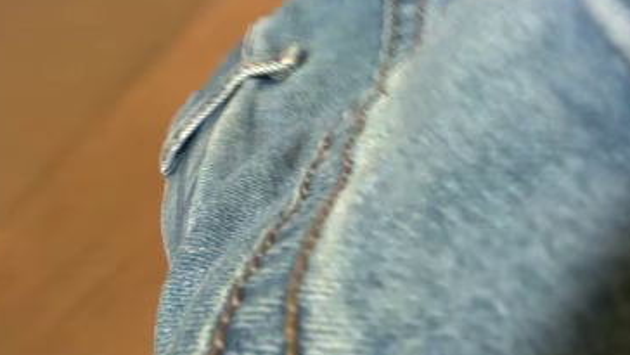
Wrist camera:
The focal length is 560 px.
Can you tell how far point x=182, y=51 is from the camera?
Approximately 18.4 inches.
What is the true 3D distance from point x=158, y=151 to point x=160, y=51?
Approximately 3.8 inches.
Find the depth of point x=194, y=68.
Approximately 17.9 inches.
Not the pixel distance, the real one: how far is point x=182, y=51 from point x=194, y=68?
Approximately 1.0 inches.
